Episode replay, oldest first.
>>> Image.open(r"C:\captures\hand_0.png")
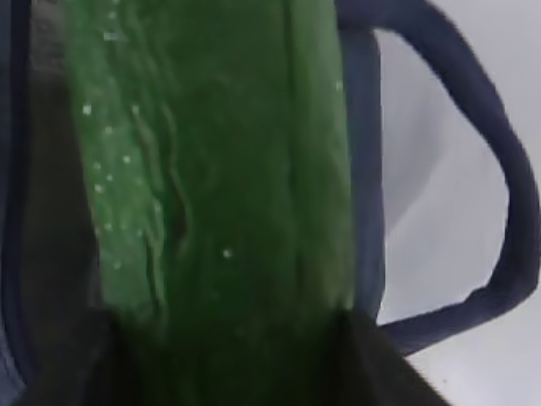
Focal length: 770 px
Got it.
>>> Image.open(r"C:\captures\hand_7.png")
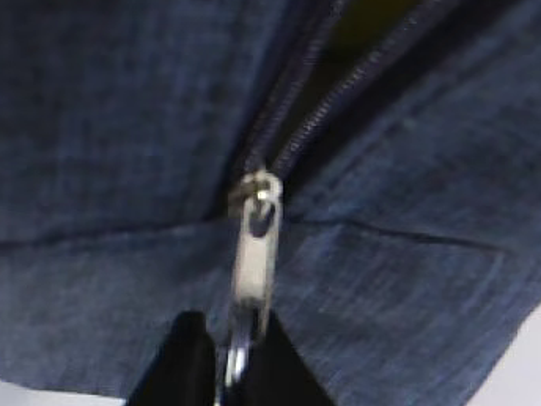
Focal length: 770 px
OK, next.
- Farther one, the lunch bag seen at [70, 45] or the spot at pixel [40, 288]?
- The spot at pixel [40, 288]
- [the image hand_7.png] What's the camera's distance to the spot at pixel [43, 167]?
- 3.3 inches
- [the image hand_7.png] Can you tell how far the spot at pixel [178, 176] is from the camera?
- 3.6 inches
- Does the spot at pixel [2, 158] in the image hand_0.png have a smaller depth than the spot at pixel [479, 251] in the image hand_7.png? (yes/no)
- No
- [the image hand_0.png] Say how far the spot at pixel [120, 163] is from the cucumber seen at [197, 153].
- 0.4 inches
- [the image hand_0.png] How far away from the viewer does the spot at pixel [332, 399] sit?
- 4.3 inches
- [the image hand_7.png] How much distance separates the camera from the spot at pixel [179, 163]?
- 3.5 inches
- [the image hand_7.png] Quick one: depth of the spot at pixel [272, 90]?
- 3.3 inches
